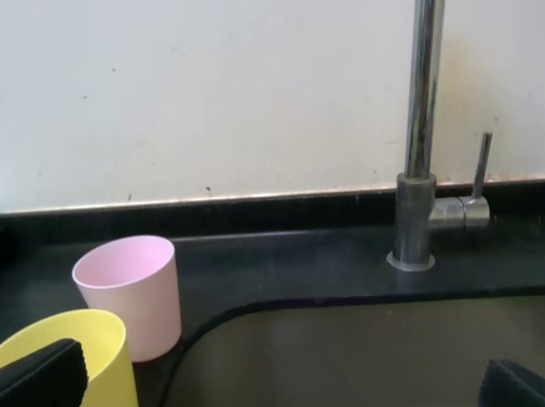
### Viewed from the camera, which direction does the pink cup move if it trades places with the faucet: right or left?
Right

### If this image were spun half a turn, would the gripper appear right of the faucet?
Yes

